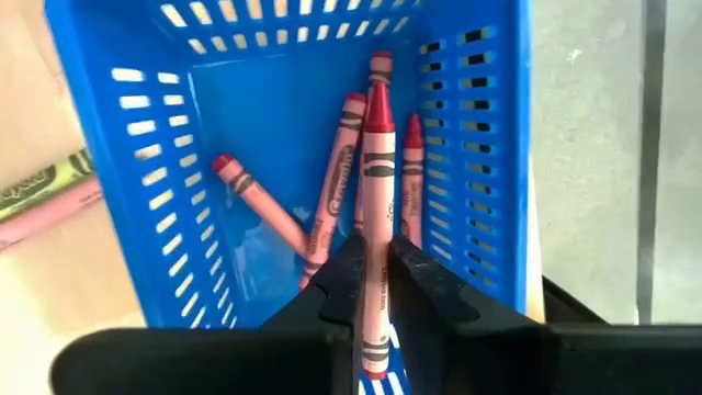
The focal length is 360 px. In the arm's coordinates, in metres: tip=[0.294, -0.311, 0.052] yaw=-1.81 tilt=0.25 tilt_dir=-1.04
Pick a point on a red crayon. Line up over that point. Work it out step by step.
Red crayon: pixel (375, 187)
Where the gripper would land: (355, 220)
Gap right in the picture ≈ -0.005 m (measured in the arm's xy plane; from this camera angle, the point appears right of the landing spot)
Gap up in the picture ≈ 0.024 m
Picture right, in the arm's axes = (cos(yaw), sin(yaw)) = (cos(-1.81), sin(-1.81)) = (-0.237, -0.972)
Picture up, in the arm's axes = (-sin(yaw), cos(yaw)) = (0.972, -0.237)
Move = gap right × picture right + gap up × picture up = -0.005 × (-0.237, -0.972) + 0.024 × (0.972, -0.237) = (0.025, -0.001) m
Goal = tip + move = (0.294, -0.311) + (0.025, -0.001) = (0.319, -0.312) m
Distance to move = √(0.025² + (-0.001)²) = 0.025 m
Already lined up (within 0.02 m)? 0.025 ≥ 0.02, so no
